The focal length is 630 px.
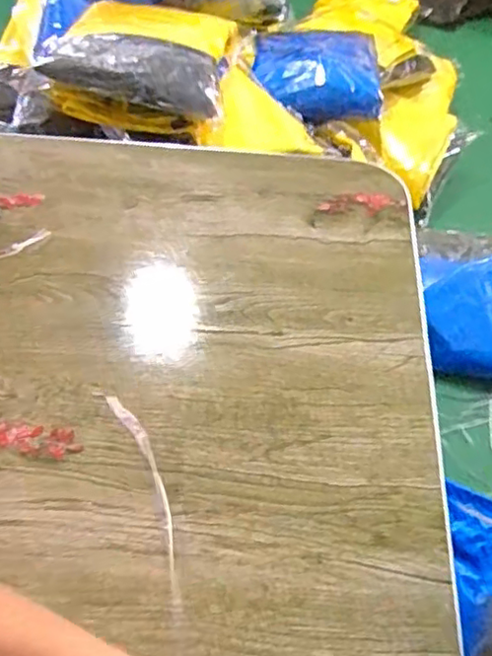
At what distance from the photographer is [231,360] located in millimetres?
572

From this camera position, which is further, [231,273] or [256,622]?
[231,273]

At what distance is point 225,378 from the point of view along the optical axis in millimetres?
560

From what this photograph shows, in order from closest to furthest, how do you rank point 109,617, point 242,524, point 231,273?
point 109,617 → point 242,524 → point 231,273

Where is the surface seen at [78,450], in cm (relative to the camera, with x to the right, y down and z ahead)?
(-13.8, 10.1, 51.2)

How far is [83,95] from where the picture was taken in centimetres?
87.6

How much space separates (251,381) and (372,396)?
0.350 ft

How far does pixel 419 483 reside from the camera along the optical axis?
512 mm

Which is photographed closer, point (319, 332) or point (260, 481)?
point (260, 481)

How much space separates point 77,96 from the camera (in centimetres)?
88.2

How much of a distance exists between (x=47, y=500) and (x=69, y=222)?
31.4 cm

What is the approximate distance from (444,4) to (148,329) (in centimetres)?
163.4

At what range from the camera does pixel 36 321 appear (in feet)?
1.94

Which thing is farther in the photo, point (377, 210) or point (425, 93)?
point (425, 93)

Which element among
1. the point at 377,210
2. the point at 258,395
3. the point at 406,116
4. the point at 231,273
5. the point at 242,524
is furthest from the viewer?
the point at 406,116

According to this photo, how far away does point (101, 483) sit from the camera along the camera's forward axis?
0.50 m

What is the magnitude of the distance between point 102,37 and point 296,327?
555mm

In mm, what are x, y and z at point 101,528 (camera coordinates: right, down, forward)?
(-111, 154, 475)

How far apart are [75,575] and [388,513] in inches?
9.63

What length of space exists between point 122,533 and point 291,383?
0.19m

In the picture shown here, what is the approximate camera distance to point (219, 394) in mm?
549

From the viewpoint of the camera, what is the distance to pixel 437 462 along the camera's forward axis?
1.718 ft

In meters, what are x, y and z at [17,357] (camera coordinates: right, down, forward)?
(-0.207, 0.027, 0.562)
